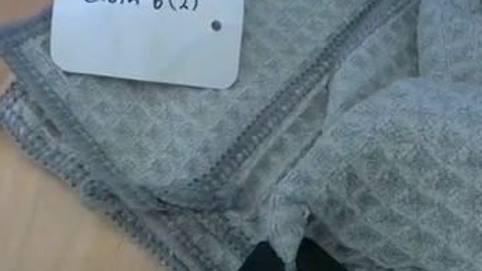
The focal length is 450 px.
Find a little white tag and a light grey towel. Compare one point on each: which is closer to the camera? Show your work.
Little white tag: pixel (146, 21), depth ≈ 12.6 cm
Light grey towel: pixel (424, 124), depth ≈ 10.4 cm
Depths: 10.4 < 12.6
Closer: light grey towel
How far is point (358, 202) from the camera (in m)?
0.109
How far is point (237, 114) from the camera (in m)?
0.126
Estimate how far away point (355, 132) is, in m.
0.108
